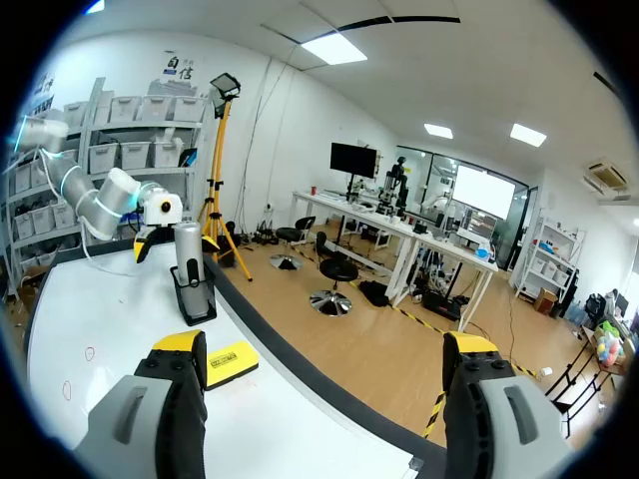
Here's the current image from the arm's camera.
camera range to the surface at 433,153 = 4.80 m
camera range to the surface at 214,401 = 0.21 m
camera range to the surface at 490,150 = 3.30 m
camera range to the surface at 168,131 = 1.28 m
camera range to the surface at 273,151 = 2.68 m
camera range to the surface at 173,248 = 0.58 m
